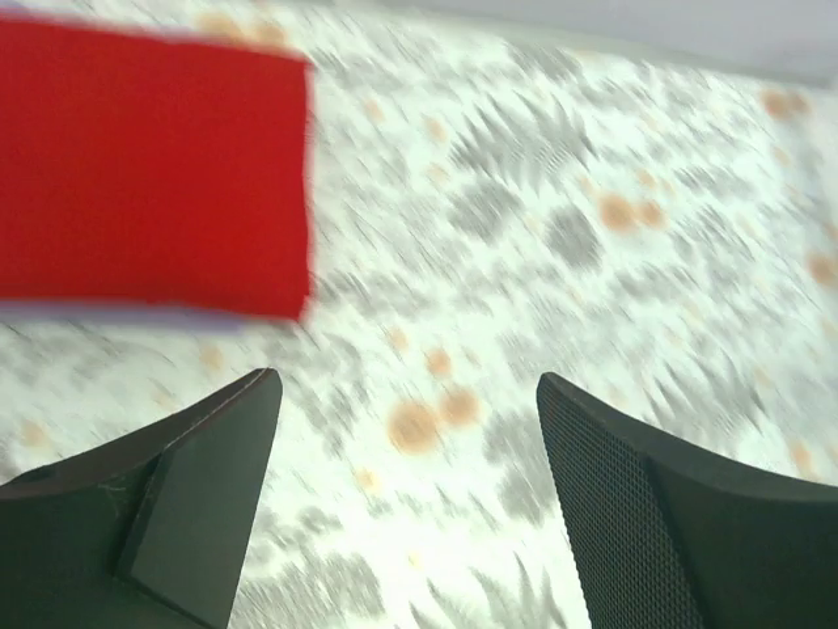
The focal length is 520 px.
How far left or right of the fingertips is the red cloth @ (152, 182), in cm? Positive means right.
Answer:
-17.4
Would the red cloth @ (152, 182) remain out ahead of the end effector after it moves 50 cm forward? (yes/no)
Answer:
no
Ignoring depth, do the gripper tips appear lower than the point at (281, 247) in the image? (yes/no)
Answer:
yes
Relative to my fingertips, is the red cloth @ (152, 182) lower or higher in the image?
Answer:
higher
